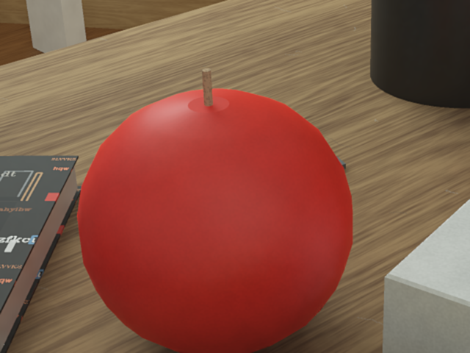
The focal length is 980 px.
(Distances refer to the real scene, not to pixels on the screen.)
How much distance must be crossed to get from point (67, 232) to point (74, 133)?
0.289ft

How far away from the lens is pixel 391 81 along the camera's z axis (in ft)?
1.499

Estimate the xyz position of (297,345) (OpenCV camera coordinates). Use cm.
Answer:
(1.9, 5.1, 29.5)

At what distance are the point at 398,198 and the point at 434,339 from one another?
0.138m

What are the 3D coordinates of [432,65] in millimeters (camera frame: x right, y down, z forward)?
(88, -50, 438)

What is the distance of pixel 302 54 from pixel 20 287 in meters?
0.245

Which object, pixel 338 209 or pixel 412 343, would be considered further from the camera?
pixel 338 209

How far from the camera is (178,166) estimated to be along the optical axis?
25.4cm

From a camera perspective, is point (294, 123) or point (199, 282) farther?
point (294, 123)

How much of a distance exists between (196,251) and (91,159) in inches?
6.84

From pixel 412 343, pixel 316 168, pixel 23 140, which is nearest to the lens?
pixel 412 343

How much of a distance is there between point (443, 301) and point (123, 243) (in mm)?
83

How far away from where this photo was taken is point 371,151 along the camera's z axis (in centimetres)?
40.8

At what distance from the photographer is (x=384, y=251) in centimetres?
33.9

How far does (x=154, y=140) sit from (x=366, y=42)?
28.6 cm

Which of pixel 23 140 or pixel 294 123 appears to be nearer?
pixel 294 123

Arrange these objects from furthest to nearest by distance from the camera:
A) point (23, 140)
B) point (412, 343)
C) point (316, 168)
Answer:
point (23, 140) > point (316, 168) > point (412, 343)

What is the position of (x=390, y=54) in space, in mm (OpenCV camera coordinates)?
(72, -56, 452)

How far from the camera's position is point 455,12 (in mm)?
424

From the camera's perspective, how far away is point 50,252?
347 millimetres

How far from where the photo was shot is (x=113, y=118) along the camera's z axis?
45.2 cm

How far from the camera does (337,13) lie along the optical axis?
1.872 ft

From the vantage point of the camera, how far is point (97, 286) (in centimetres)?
27.4
